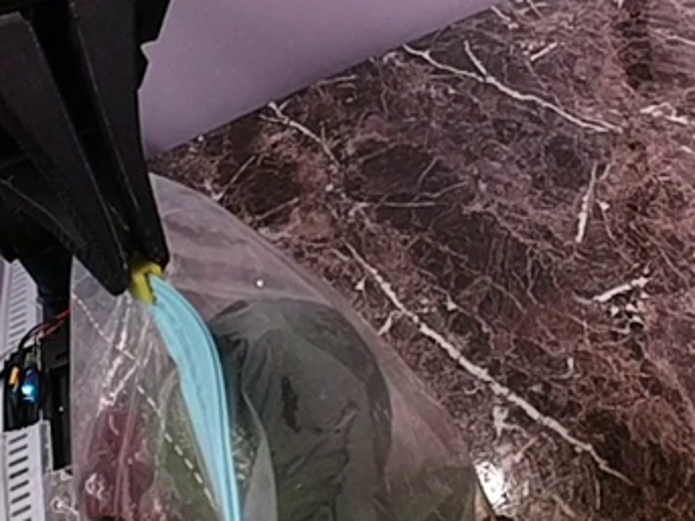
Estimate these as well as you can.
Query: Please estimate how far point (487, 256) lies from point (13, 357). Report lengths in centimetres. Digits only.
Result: 39.1
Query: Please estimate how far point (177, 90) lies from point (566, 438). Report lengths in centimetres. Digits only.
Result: 53.3
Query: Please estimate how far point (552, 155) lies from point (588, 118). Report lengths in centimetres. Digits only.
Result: 5.7
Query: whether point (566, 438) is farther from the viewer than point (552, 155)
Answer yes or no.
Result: No.
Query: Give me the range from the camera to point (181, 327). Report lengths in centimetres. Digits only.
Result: 15.3
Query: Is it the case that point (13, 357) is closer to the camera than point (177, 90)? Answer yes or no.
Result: Yes.
